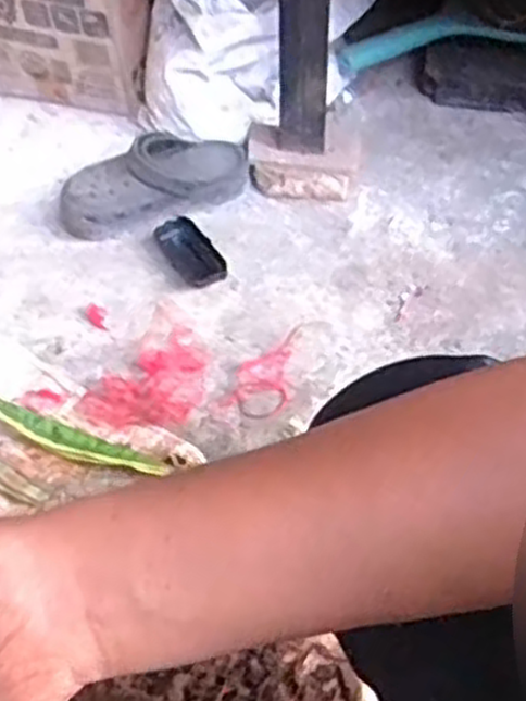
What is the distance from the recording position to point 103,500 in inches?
12.49

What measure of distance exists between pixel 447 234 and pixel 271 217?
220mm

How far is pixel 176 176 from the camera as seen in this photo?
3.567 ft

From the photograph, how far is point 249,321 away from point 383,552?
70.2cm

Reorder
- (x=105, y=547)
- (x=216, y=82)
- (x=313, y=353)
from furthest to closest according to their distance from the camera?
1. (x=216, y=82)
2. (x=313, y=353)
3. (x=105, y=547)

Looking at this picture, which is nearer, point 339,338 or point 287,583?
point 287,583

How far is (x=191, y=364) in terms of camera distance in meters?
0.967

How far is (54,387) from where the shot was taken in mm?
959

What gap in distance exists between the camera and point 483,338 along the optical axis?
0.974 metres

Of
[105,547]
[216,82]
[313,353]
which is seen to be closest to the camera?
[105,547]

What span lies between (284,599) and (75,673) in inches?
2.99

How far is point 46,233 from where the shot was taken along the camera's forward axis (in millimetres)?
1105

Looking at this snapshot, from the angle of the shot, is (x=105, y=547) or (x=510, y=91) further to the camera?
(x=510, y=91)

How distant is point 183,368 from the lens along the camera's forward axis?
963 mm

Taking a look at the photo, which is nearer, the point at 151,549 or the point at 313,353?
the point at 151,549

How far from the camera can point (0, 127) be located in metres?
1.238

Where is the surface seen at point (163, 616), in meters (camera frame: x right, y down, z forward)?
(-0.034, 0.094, 0.309)

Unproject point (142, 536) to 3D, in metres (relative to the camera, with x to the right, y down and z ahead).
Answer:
(-0.041, 0.066, 0.312)

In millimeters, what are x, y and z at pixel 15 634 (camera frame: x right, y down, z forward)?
(-81, 95, 298)

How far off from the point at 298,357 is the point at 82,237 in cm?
31.4

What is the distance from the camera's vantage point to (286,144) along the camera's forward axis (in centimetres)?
109.3

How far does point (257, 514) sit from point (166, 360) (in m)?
0.663

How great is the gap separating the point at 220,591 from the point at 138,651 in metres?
0.036
